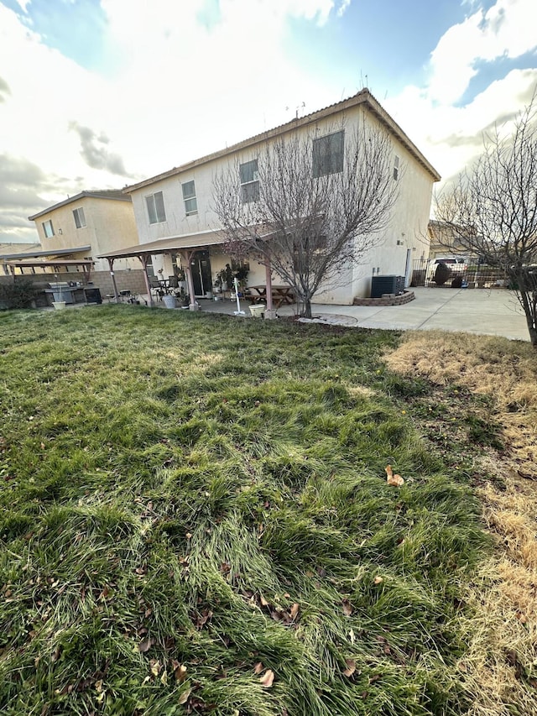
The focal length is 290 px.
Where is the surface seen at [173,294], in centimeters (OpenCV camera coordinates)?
(-452, -302, 1393)

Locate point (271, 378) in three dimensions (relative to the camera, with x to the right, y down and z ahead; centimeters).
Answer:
(4, 30, 433)

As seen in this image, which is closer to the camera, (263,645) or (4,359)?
(263,645)

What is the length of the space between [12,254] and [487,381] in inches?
967

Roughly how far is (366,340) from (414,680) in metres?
5.18

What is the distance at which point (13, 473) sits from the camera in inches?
97.6

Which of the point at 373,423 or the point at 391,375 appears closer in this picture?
the point at 373,423

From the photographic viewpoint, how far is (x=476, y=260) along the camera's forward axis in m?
6.02

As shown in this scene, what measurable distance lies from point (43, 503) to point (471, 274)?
721 inches

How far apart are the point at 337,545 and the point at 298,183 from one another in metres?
7.03

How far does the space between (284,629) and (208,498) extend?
96cm

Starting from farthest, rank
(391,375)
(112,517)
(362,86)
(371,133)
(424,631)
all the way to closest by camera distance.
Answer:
(371,133) > (362,86) > (391,375) > (112,517) > (424,631)

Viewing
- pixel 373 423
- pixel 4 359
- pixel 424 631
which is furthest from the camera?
pixel 4 359

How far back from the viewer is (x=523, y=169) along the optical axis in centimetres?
421

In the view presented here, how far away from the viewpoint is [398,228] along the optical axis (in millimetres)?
12852

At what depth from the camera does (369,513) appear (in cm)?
202

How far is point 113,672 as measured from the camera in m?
1.27

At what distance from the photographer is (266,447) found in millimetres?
2764

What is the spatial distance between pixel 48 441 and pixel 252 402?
2.13 meters

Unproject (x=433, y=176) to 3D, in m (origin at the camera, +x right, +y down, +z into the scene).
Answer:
(9.22, -10.13, 16.42)

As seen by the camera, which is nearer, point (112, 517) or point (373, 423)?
point (112, 517)

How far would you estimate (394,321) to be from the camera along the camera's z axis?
7.78 metres

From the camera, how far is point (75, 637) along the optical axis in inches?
54.6
